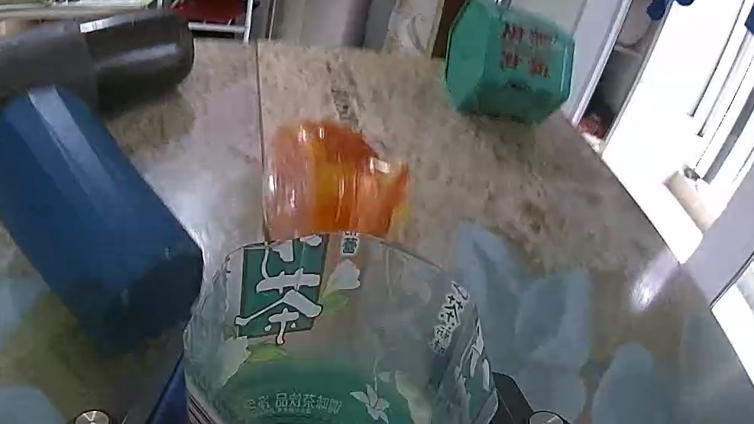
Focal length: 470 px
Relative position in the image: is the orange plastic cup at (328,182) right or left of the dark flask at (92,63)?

right

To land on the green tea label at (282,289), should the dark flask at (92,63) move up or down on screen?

down

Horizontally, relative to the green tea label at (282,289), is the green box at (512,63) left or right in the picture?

right

